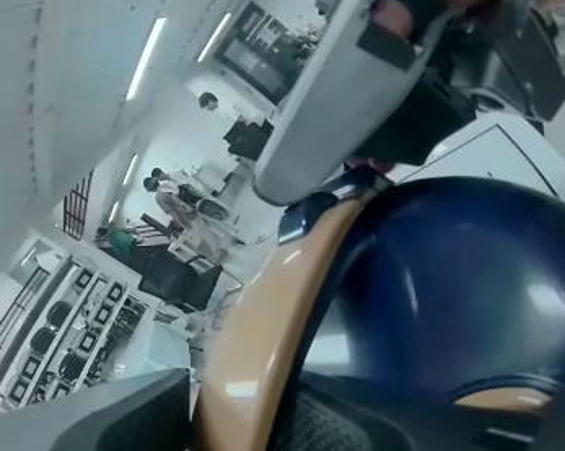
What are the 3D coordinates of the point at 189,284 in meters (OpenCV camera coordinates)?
(-0.925, 0.588, 2.295)

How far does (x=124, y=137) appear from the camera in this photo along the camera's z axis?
3862 millimetres

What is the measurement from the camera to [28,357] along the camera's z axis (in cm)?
140.1

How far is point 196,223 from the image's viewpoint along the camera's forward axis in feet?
10.548

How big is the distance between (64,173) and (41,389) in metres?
2.991

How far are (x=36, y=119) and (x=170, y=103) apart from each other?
10.181 ft

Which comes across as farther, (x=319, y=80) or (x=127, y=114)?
(x=127, y=114)

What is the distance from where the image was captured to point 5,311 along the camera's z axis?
3.926 m

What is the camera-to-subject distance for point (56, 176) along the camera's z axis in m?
2.635

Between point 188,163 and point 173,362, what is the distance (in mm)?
4490

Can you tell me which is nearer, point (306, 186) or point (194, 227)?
point (306, 186)

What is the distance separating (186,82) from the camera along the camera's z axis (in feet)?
14.273

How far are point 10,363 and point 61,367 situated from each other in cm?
64.1

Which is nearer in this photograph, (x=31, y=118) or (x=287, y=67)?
(x=31, y=118)

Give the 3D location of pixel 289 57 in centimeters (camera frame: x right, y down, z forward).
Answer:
(32.3, -439.5, 598.0)

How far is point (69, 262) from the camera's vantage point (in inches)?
89.92

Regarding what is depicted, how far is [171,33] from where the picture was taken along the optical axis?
3289 mm
